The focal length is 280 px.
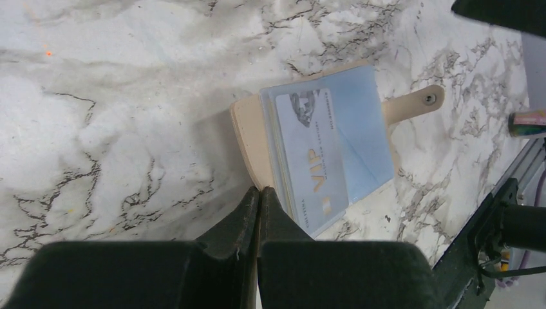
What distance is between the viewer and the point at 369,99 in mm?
218

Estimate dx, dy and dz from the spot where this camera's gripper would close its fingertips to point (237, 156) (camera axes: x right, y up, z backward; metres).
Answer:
(-0.015, 0.020, -0.015)

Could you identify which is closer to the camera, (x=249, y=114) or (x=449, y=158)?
(x=249, y=114)

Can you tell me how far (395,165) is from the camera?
0.262 meters

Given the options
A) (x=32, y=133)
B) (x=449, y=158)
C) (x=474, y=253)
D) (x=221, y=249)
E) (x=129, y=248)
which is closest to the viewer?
(x=129, y=248)

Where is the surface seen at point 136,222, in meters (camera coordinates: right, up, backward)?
(-0.066, -0.031, -0.132)

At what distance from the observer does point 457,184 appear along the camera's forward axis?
0.343 m

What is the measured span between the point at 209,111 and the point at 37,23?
0.257 feet

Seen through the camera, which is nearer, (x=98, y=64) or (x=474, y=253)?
(x=98, y=64)

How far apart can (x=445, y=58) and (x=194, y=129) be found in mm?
322

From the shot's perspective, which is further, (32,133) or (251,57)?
(251,57)

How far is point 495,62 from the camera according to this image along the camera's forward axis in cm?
43.3

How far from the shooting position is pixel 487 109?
40.8cm

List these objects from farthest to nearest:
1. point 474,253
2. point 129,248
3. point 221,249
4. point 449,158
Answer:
point 474,253 → point 449,158 → point 221,249 → point 129,248

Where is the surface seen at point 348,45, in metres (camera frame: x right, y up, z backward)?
(0.059, 0.091, -0.224)

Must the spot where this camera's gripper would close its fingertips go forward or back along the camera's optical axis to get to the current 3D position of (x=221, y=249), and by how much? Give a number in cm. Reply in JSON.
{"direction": "back", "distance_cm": 7.8}

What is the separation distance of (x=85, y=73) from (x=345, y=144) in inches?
6.16

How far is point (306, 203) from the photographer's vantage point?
6.65 inches

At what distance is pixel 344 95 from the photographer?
0.658ft

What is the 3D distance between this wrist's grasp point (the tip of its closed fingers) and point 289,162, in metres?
0.025

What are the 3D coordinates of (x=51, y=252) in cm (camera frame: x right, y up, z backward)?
(-2.7, -1.1, -3.3)

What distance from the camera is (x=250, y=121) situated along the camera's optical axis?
0.480 feet

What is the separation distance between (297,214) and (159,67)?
10.8cm

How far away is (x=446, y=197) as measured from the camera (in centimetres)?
32.4

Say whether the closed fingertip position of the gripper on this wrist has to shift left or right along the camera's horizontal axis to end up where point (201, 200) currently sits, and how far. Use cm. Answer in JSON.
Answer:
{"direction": "left", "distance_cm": 3.3}

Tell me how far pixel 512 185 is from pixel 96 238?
568 millimetres

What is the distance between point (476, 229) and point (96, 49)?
17.67 inches
